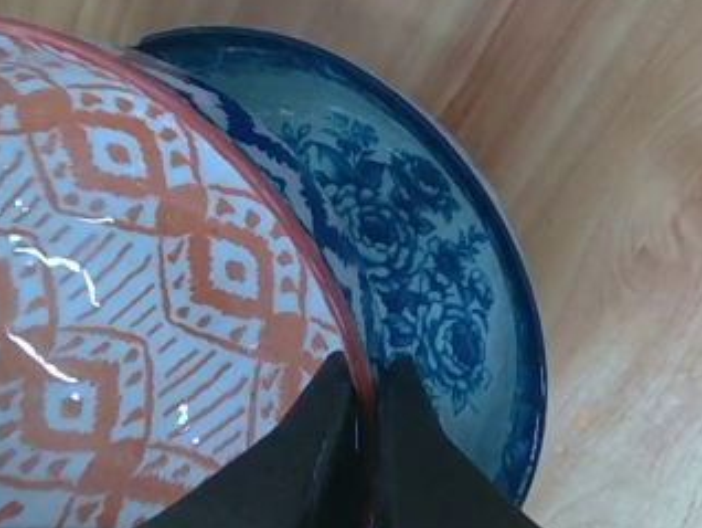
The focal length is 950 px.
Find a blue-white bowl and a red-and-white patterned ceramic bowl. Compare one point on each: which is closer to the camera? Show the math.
Blue-white bowl: at (389, 171), depth ~ 20.0 cm
Red-and-white patterned ceramic bowl: at (38, 314), depth ~ 17.4 cm
Compare the depths: 17.4 < 20.0
Answer: red-and-white patterned ceramic bowl
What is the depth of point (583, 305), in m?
0.210
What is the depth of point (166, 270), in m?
0.170
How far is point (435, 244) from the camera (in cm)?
20.0
